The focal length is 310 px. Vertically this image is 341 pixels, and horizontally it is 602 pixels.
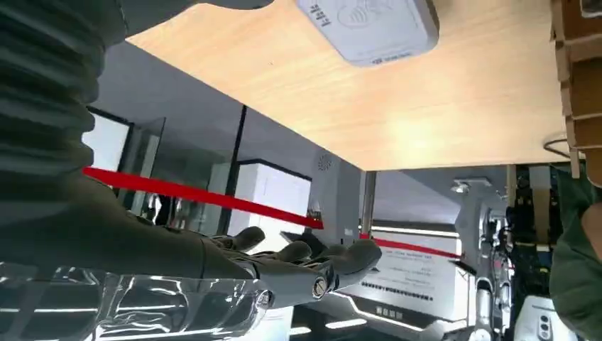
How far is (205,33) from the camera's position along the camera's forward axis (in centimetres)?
30.1

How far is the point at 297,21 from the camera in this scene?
0.27 m

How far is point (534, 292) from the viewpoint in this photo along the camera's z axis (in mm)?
1717

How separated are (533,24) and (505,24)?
0.065 ft

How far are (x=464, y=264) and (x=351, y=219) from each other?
6.849 ft

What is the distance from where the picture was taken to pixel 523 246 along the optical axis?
70.75 inches

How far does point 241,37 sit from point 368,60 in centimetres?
12.5

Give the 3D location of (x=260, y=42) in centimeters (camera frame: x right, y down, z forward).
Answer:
(-4.1, -13.0, 30.6)

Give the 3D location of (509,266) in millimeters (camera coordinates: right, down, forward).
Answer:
(1251, 565, 1832)

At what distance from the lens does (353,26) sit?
0.24m

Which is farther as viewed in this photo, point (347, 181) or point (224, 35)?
point (347, 181)

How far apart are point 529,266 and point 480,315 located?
43.9 centimetres

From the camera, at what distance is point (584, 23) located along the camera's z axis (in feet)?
0.46

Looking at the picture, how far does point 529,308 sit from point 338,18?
2.10 metres

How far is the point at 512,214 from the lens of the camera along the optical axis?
1896mm

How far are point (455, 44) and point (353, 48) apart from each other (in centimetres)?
9.3

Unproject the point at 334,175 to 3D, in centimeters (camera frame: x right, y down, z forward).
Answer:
(17.3, 1.5, 160.6)

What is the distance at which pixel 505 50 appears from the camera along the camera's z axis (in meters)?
0.27

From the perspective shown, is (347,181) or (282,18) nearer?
(282,18)

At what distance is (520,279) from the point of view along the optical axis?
1.78 meters
